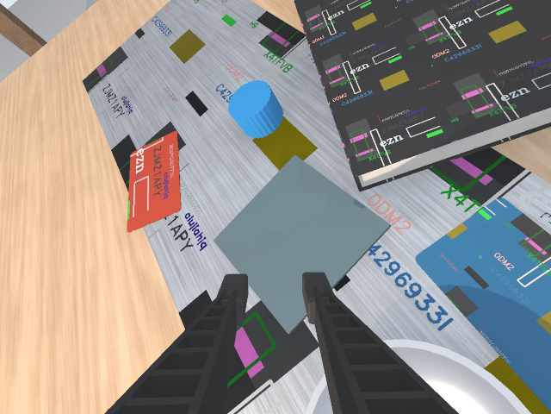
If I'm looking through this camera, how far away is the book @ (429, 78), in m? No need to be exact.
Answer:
0.18 m
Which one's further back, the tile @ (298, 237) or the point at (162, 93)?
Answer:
The point at (162, 93)
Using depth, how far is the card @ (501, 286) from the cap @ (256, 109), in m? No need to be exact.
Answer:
0.18 m
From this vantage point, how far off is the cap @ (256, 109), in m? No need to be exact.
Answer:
0.22 m
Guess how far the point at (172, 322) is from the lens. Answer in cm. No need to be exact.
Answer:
21 cm
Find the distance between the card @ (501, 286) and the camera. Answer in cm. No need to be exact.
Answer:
15 cm
